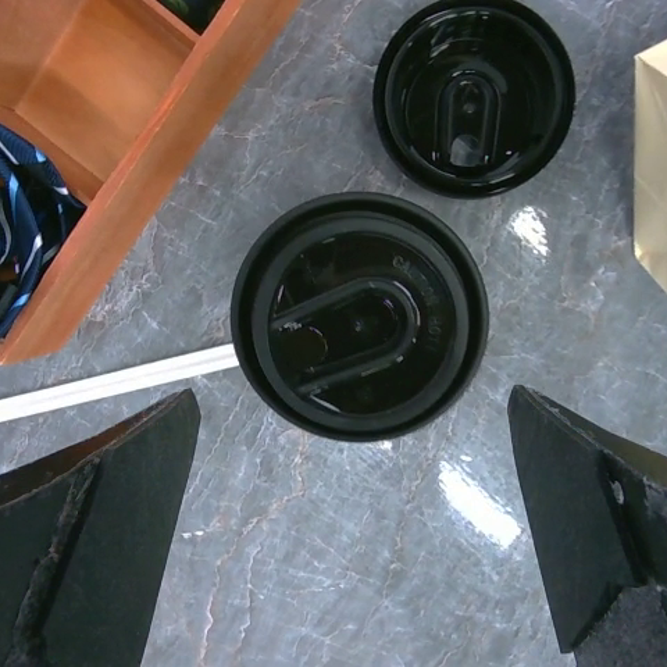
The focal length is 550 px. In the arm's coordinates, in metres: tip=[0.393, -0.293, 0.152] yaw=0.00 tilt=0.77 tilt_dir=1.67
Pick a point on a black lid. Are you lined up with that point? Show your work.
Black lid: at (475, 82)
Spot straight below the gripper: (362, 381)
Error right in the picture ≈ 0.046 m
Error up in the picture ≈ 0.126 m
Picture right, in the arm's axes = (cos(yaw), sin(yaw)) = (cos(0.00), sin(0.00)) = (1.000, 0.000)
Picture up, in the arm's axes = (-sin(yaw), cos(yaw)) = (0.000, 1.000)
Move = error right × picture right + error up × picture up = 0.046 × (1.000, 0.000) + 0.126 × (0.000, 1.000) = (0.046, 0.126) m
New position = tip + move = (0.393, -0.293) + (0.046, 0.126) = (0.439, -0.167) m
Length of the move = √(0.046² + 0.126²) = 0.134 m
Lined up (within 0.02 m)? 0.134 ≥ 0.02, so no
